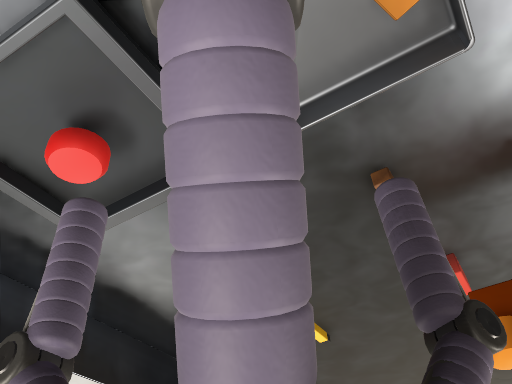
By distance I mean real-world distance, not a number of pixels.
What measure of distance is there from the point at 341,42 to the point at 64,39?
19.5 cm

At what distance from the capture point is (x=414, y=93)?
0.384m

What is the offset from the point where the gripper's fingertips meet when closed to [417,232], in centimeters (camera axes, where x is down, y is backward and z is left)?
(2.9, -0.2, -5.2)

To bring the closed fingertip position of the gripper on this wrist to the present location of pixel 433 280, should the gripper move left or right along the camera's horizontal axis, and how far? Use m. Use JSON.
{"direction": "right", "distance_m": 0.052}

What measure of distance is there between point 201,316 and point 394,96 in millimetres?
375

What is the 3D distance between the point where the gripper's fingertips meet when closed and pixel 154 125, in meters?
0.266

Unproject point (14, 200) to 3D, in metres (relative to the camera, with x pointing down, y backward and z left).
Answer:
(0.008, -0.452, 0.233)

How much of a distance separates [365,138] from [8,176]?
0.313 metres

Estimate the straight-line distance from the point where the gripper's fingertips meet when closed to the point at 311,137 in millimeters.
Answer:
289

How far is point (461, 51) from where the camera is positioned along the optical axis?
1.057ft

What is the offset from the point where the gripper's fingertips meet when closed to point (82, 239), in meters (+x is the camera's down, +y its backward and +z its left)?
(0.031, -0.004, 0.045)

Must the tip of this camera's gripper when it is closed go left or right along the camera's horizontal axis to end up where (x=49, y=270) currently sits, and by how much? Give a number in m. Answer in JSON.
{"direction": "left", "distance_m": 0.052}

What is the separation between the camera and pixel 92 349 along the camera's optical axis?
2.019ft

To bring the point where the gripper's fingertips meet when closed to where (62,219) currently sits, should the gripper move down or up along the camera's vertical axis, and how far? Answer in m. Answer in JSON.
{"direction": "down", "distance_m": 0.026}

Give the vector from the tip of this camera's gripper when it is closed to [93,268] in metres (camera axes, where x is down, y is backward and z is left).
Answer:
(0.040, -0.004, 0.042)

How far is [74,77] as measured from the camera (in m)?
0.344

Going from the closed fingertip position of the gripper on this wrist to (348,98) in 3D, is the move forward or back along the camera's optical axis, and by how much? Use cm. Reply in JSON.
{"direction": "forward", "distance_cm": 22.4}

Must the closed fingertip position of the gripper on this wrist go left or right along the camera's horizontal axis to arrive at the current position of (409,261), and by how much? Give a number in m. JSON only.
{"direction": "right", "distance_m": 0.048}

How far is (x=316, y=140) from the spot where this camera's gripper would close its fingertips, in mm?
293

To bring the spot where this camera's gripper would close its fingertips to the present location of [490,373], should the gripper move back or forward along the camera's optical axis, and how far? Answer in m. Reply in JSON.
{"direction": "back", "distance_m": 0.021}
